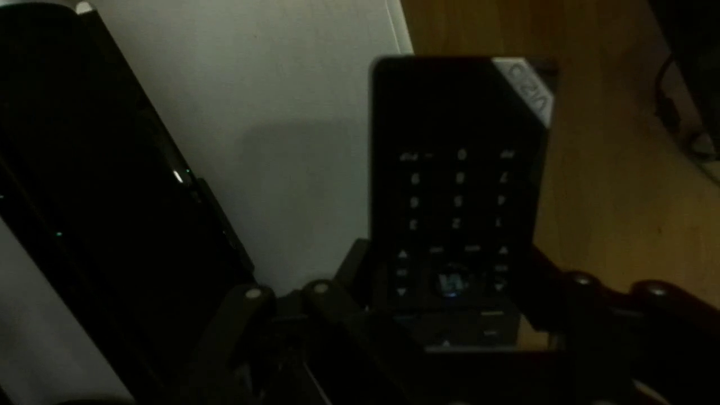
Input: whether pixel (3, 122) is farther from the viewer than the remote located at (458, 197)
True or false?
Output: True
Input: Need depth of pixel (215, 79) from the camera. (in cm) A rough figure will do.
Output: About 22 centimetres
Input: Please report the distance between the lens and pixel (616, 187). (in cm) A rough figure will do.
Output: About 84 centimetres
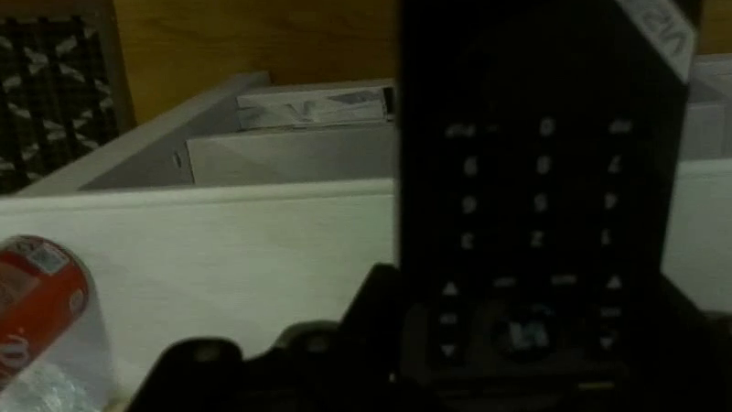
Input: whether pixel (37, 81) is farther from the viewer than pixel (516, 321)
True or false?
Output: True
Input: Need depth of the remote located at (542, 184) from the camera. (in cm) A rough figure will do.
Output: About 13 centimetres
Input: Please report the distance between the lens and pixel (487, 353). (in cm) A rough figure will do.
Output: About 14 centimetres
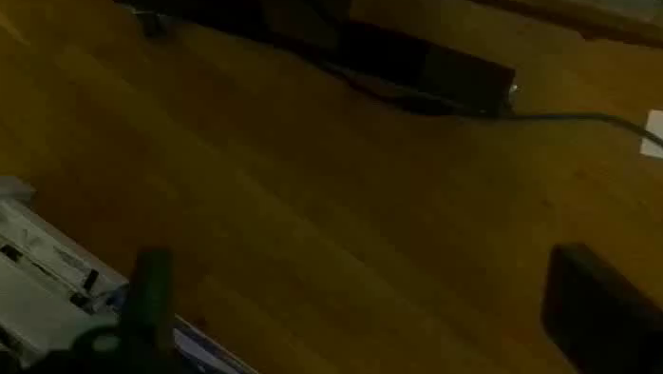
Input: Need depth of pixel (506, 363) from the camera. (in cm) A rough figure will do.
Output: About 120 centimetres
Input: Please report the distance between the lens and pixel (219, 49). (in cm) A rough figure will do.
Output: About 117 centimetres
